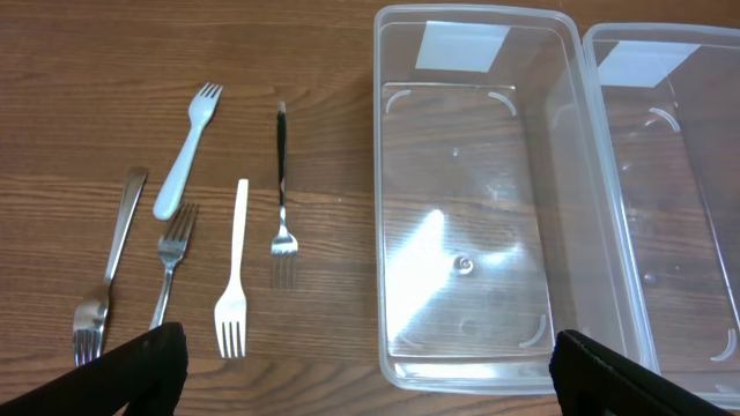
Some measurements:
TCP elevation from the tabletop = 25.4cm
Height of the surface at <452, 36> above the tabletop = 6.9cm
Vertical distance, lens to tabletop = 35.5cm
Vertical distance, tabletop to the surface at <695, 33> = 9.4cm
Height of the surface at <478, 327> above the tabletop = 0.0cm
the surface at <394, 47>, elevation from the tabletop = 5.2cm
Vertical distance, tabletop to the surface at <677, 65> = 5.7cm
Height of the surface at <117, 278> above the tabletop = 0.0cm
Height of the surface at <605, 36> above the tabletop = 8.9cm
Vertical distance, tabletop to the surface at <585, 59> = 9.6cm
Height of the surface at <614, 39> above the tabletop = 8.6cm
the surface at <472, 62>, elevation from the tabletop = 3.7cm
